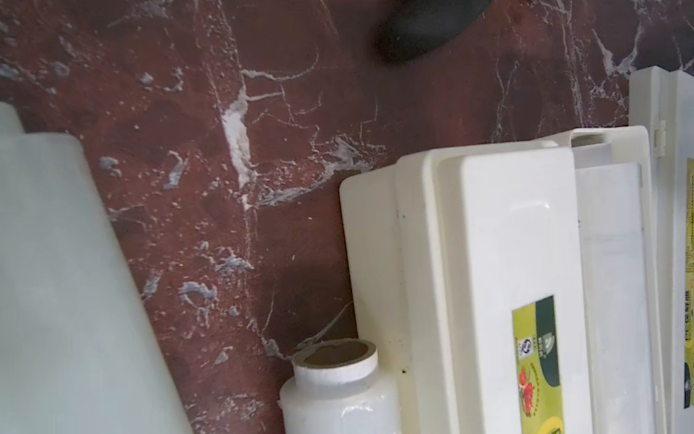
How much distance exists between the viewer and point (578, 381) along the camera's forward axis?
0.202 metres

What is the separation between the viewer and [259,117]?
22.0 cm

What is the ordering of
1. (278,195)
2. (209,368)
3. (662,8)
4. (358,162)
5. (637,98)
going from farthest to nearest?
(662,8) → (637,98) → (358,162) → (278,195) → (209,368)

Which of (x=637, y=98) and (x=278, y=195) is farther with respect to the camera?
(x=637, y=98)

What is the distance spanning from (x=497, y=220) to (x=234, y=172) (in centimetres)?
12.1

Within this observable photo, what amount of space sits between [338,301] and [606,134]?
19.2 cm

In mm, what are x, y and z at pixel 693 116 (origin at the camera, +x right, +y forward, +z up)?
(317, 406, 85)

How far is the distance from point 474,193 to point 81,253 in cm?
13.3

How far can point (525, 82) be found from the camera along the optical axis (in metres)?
0.331

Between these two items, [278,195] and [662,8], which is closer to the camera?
[278,195]

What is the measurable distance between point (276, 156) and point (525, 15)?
227mm

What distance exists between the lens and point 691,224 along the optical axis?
1.318 ft

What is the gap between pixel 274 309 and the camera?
0.719ft

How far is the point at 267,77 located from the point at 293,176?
0.047 metres

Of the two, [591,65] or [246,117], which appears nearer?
[246,117]

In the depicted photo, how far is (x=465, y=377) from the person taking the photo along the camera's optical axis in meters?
0.171

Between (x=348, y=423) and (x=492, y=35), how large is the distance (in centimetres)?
25.9

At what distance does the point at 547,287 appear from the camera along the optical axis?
190mm

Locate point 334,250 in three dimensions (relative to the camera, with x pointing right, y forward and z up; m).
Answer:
(-0.007, 0.238, -0.017)

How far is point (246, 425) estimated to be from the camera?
0.209 metres

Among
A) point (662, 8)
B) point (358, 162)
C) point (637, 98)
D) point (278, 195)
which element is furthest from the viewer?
point (662, 8)

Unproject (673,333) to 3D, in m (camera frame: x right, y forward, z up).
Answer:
(0.286, 0.380, -0.096)

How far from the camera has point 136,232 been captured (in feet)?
0.617
